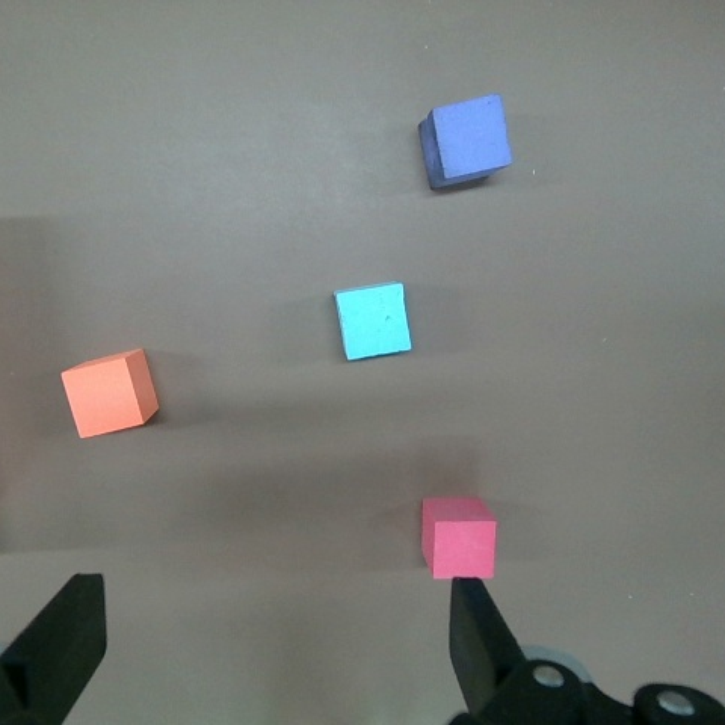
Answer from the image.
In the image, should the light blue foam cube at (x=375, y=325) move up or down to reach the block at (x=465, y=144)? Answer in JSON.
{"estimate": "up"}
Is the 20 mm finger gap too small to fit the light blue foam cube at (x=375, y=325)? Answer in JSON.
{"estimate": true}
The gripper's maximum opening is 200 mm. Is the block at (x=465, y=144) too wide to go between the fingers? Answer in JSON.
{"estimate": false}
